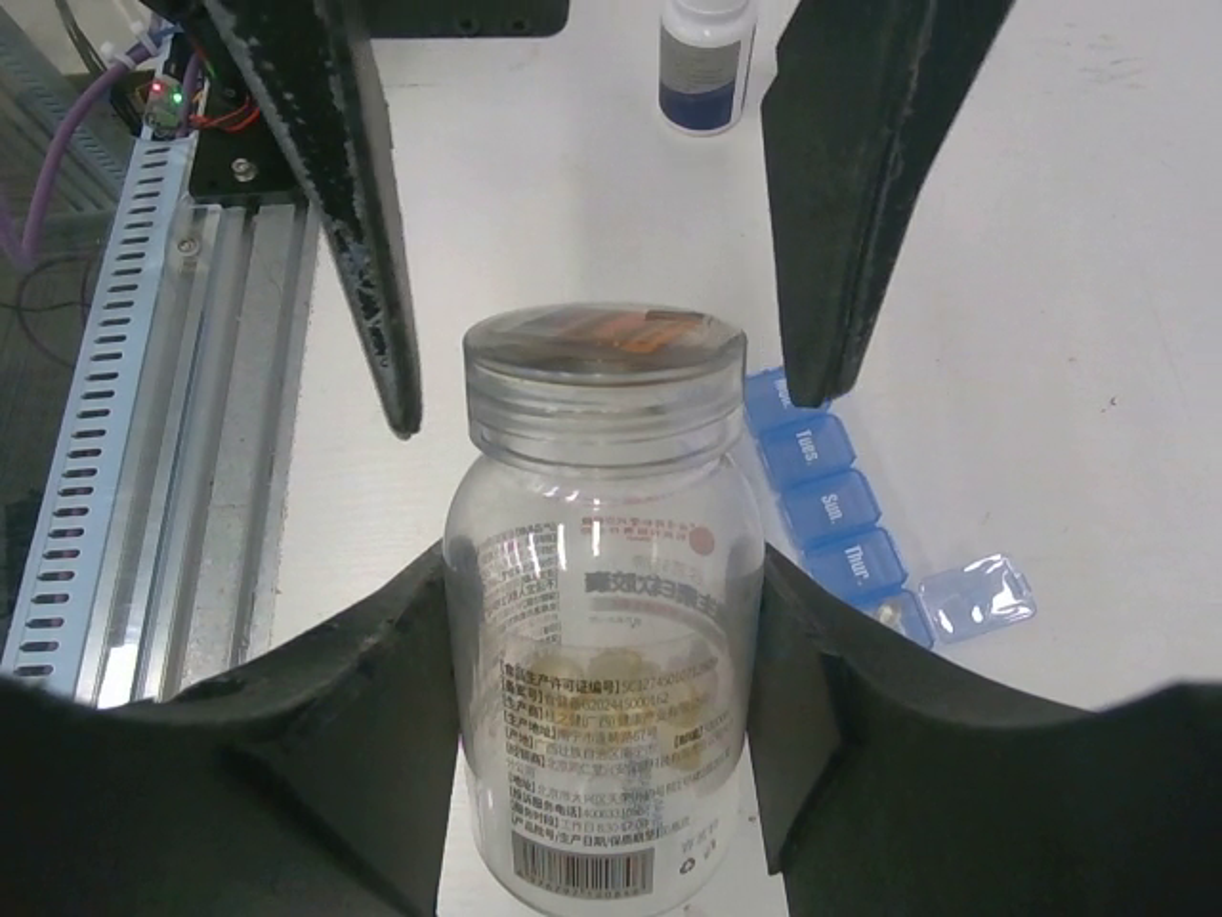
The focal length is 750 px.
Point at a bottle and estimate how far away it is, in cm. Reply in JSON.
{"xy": [707, 33], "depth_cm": 37.6}
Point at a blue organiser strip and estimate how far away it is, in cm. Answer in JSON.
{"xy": [829, 507], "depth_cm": 32.8}
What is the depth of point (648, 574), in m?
0.097
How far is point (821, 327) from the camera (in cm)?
13.2
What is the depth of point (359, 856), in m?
0.079
